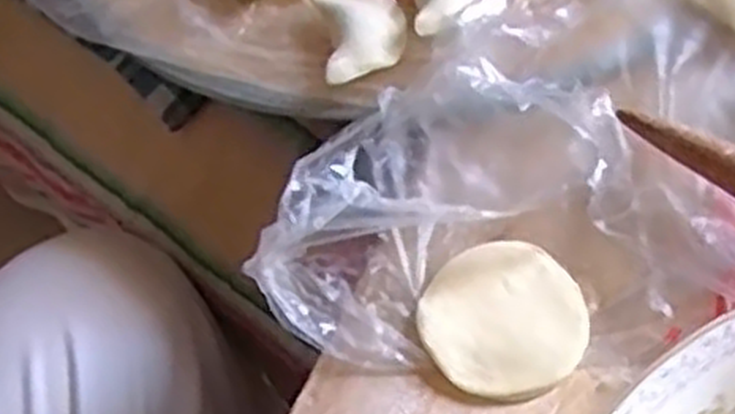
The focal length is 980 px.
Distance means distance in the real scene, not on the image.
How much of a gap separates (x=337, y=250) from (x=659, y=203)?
0.379 feet

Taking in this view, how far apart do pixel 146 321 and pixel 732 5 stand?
295 mm

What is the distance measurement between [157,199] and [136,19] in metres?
0.156

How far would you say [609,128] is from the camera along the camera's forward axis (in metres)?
0.352

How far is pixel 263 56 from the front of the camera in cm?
41.6

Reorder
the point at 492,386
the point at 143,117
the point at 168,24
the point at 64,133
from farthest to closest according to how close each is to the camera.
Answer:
the point at 64,133 > the point at 143,117 > the point at 168,24 > the point at 492,386

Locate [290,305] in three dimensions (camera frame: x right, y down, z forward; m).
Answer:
(-0.026, 0.034, 0.334)

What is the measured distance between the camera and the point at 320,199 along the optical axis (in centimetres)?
32.6

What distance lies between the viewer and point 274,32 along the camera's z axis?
1.372ft

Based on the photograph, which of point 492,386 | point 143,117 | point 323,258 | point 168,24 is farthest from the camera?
point 143,117

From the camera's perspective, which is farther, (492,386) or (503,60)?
(503,60)

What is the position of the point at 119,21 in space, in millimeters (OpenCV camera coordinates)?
(-107, -80, 429)

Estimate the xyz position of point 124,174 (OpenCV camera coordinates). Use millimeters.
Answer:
(-139, -18, 567)

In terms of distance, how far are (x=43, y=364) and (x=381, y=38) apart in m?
0.211

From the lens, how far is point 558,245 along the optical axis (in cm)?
34.4

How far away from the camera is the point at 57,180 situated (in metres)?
0.622

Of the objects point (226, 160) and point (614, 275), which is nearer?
point (614, 275)

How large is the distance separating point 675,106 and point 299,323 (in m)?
0.163

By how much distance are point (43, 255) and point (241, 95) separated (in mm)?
132

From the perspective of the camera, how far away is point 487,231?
35.5cm

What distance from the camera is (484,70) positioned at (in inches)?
13.88

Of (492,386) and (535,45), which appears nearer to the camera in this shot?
(492,386)

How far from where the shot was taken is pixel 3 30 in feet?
2.080
